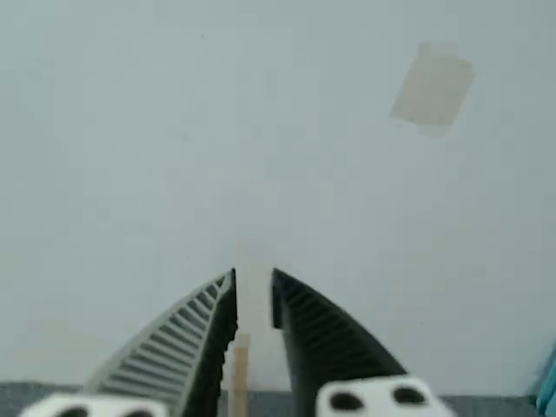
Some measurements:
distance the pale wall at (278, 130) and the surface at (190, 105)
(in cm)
7.2 centimetres.
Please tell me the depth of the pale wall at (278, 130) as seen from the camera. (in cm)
32.0 centimetres.
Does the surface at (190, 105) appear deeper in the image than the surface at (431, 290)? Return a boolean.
False
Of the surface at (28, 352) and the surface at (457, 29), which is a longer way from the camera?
The surface at (28, 352).
